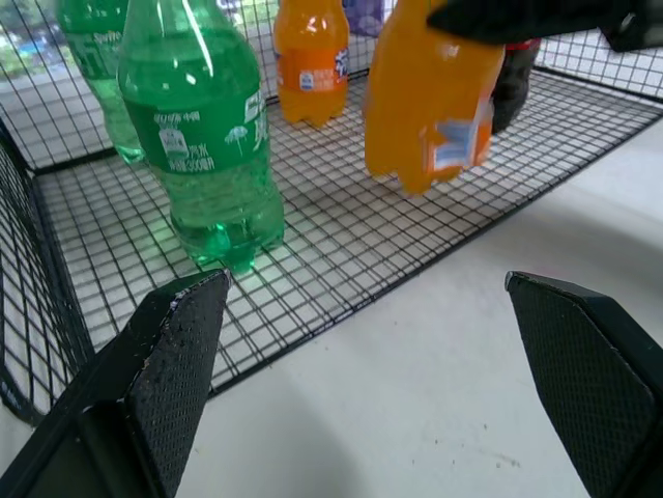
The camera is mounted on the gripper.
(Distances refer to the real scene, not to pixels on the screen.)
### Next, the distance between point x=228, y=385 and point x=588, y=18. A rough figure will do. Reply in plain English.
~8 inches

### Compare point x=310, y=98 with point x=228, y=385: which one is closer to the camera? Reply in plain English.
That's point x=228, y=385.

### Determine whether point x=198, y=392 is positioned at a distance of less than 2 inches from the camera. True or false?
False

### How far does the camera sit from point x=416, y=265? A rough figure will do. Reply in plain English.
Depth: 9 inches.

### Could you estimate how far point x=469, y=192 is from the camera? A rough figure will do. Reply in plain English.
About 11 inches.

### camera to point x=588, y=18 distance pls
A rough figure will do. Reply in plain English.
I'd say 6 inches.

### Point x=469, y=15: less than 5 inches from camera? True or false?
False

